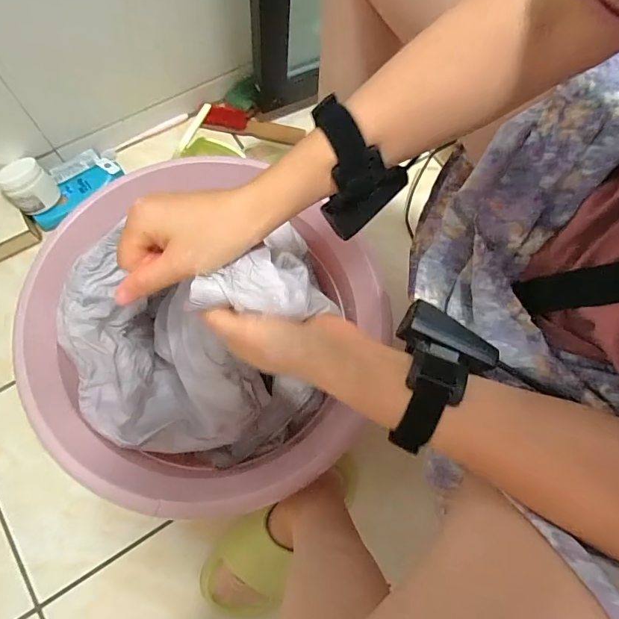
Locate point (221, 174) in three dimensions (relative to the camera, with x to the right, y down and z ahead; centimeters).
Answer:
(-12.5, -19.0, 59.1)

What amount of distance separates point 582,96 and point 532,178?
2.70 inches

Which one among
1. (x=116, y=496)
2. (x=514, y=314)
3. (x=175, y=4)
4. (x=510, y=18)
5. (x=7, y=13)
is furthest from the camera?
(x=175, y=4)

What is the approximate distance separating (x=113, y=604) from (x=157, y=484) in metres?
0.251

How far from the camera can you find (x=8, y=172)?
2.174ft

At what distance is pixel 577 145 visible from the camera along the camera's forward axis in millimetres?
343

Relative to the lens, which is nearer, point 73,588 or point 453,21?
point 453,21

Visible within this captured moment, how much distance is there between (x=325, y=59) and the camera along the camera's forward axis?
0.463 metres

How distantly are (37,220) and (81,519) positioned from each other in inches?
19.28

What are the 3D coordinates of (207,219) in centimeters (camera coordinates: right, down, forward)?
(-7.1, -6.1, 28.6)

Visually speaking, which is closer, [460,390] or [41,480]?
[460,390]

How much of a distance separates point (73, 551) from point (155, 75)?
0.763m

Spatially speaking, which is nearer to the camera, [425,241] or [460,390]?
[460,390]

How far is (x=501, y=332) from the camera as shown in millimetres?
343

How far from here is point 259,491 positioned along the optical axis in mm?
453

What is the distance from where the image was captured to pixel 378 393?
269mm

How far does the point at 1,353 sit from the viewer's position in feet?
2.157

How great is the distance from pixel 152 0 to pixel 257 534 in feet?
2.576

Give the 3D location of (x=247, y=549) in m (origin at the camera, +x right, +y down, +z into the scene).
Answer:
(-0.087, 0.335, 0.575)

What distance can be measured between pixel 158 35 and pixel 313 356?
2.137 ft

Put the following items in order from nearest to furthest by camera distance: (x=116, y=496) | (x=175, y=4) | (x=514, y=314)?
(x=514, y=314), (x=116, y=496), (x=175, y=4)

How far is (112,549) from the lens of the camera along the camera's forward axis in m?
0.587

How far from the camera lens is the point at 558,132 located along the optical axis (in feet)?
1.147
